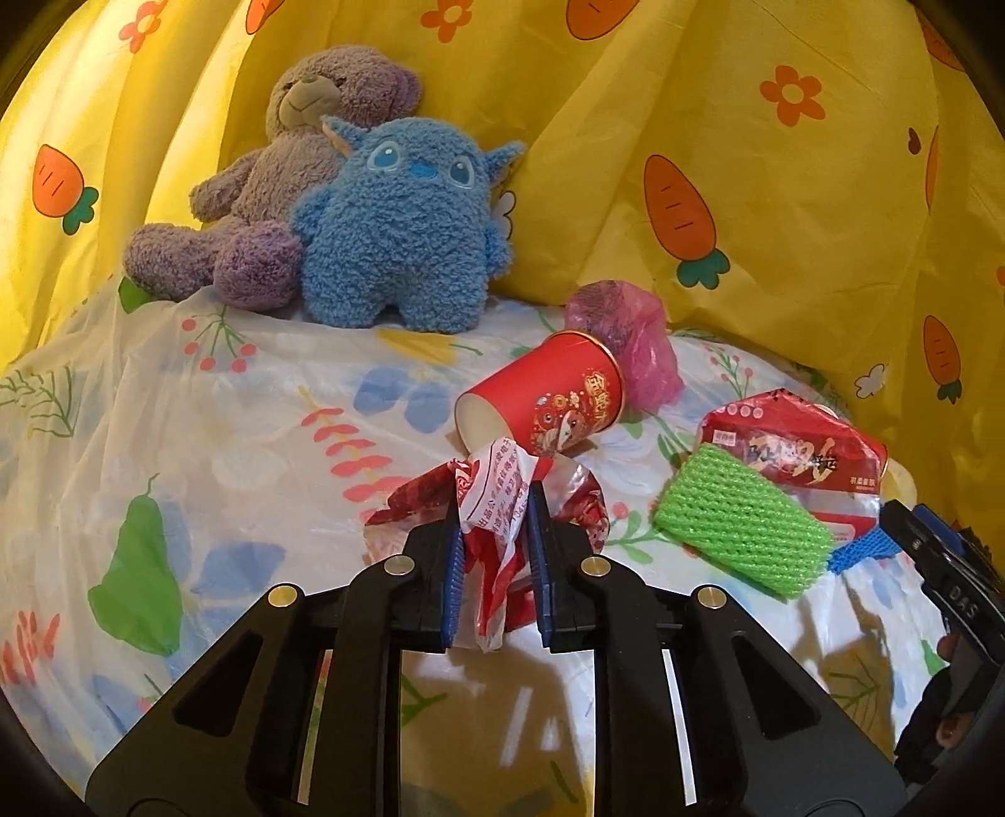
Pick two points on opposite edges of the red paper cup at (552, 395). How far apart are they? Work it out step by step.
Physical span ≈ 10.2 cm
Endpoints: (464, 444), (616, 361)
Span in pixels = sqrt((616 - 464)^2 + (444 - 361)^2) = 173 px
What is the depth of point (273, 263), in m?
0.24
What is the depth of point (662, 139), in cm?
31.0
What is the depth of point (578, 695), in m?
0.12
